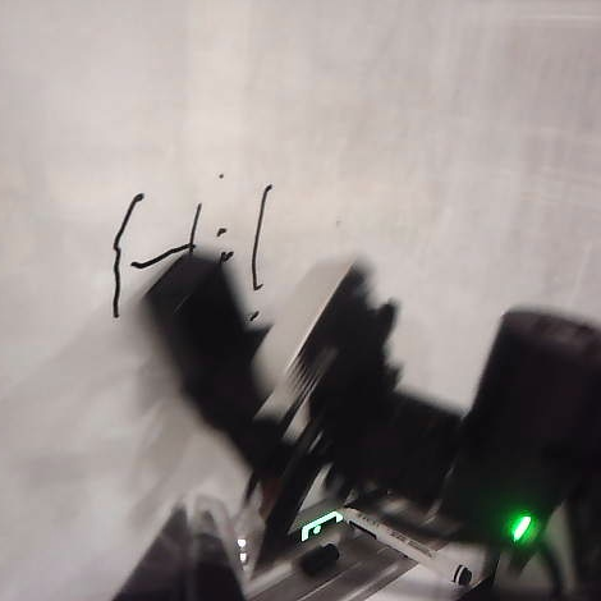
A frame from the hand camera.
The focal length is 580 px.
**Tell the distance of the fingers tips to the green light at 522,528.**
It measures 23.7 cm.

